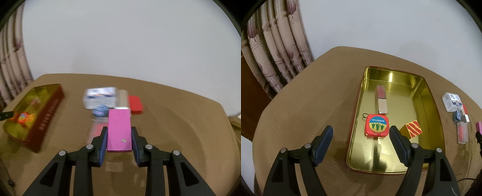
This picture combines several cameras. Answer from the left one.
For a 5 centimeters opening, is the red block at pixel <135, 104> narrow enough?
Yes
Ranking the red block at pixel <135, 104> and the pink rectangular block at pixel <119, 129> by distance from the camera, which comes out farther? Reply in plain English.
For the red block at pixel <135, 104> versus the pink rectangular block at pixel <119, 129>, the deeper object is the red block.
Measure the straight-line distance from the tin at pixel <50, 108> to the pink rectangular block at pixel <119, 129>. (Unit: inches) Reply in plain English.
In the real scene, the tin at pixel <50, 108> and the pink rectangular block at pixel <119, 129> are separated by 8.7 inches, point to point.
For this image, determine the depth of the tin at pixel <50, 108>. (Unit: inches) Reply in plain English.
The depth of the tin at pixel <50, 108> is 8.2 inches.
